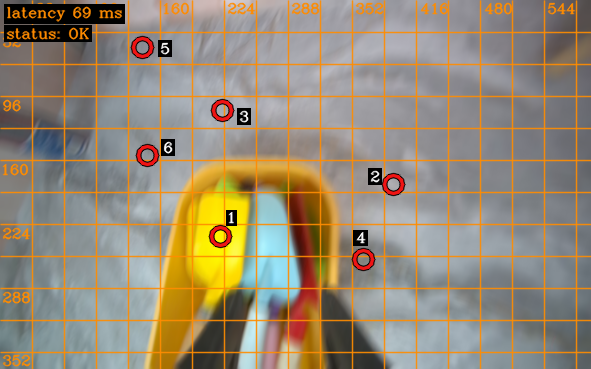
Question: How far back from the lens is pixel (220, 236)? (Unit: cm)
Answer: 20.2 centimeters

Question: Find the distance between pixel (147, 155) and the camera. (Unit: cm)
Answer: 34.0 centimeters

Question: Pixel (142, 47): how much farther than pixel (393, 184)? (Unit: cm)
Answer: 19.4 centimeters

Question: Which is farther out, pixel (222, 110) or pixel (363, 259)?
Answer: pixel (222, 110)

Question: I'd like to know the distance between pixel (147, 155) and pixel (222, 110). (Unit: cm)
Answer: 14.5 centimeters

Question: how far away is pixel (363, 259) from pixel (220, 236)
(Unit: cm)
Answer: 14.6 centimeters

